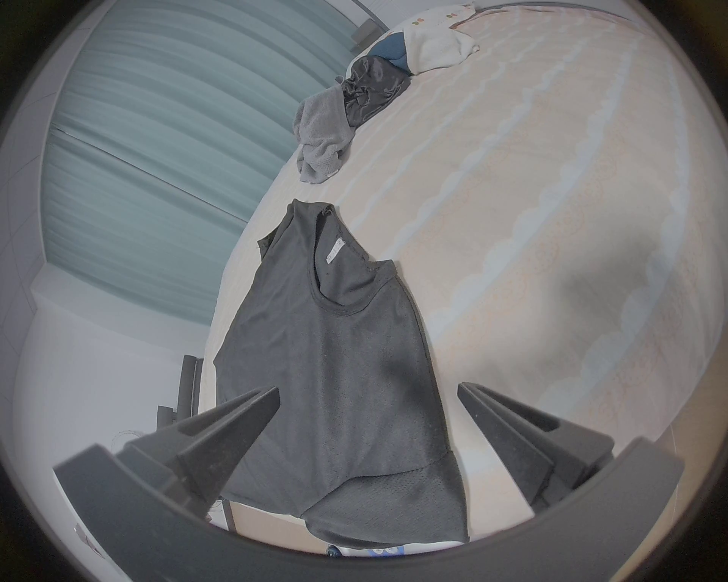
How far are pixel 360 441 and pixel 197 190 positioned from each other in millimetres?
1860

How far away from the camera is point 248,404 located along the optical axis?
66mm

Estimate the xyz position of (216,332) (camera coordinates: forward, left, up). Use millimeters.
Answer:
(722, 638, -182)

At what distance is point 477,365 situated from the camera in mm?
94

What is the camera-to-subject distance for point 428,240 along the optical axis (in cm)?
14.5

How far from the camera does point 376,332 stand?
0.489ft

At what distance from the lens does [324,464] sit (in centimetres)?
12.9

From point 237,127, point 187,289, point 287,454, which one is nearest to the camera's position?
point 287,454

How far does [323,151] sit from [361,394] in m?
0.374

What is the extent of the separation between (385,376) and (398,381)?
0.011m

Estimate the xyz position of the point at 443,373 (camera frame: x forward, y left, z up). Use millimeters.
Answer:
(106, -48, -48)

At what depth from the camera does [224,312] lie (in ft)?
2.263

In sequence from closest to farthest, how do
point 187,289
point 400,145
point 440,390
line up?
point 440,390, point 400,145, point 187,289

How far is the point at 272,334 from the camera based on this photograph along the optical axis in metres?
0.279

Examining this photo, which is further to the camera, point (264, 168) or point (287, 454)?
point (264, 168)

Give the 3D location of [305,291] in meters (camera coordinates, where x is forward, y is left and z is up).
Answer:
(0.241, 0.072, -0.001)

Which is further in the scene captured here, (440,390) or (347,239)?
(347,239)

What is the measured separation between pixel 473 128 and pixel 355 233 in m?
0.170

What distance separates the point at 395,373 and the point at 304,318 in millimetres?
136

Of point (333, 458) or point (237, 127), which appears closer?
point (333, 458)

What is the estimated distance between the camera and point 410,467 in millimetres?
90

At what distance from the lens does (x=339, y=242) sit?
22.4 centimetres

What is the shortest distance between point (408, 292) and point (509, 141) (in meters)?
0.155
